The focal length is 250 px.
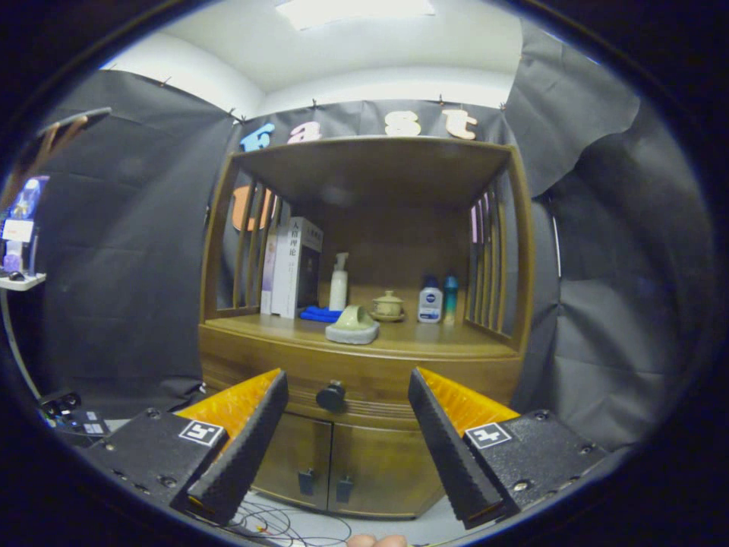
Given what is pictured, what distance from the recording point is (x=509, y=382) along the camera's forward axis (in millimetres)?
283

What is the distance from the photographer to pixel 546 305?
29.60 inches

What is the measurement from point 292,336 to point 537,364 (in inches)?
36.52

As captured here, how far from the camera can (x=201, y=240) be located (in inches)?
42.28

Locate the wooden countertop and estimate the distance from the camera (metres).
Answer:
(433, 343), 0.387 metres

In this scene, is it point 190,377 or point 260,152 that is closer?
point 260,152

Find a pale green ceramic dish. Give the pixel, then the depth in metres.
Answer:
(353, 325), 0.358 metres

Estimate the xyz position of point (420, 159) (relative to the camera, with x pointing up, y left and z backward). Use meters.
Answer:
(0.253, -0.110, -0.416)

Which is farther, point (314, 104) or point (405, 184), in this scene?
point (314, 104)

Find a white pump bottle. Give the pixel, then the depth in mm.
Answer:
[339,282], 651 mm

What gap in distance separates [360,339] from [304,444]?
0.262 m

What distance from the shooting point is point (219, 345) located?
14.01 inches

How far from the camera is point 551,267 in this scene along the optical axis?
76.5 cm

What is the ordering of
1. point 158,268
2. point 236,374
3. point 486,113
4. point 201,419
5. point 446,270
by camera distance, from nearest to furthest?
1. point 201,419
2. point 236,374
3. point 446,270
4. point 158,268
5. point 486,113

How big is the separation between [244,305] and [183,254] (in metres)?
0.783

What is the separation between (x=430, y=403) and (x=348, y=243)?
638 mm

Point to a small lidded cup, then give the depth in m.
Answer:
[387, 305], 0.600 m

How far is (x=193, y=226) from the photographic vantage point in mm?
1016

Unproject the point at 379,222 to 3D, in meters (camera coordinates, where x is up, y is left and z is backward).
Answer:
(0.172, -0.044, -0.704)

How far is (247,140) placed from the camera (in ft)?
3.931

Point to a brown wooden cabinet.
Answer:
[364,365]

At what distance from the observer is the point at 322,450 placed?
31.7cm

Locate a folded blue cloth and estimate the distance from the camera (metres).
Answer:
(320,314), 0.551 metres
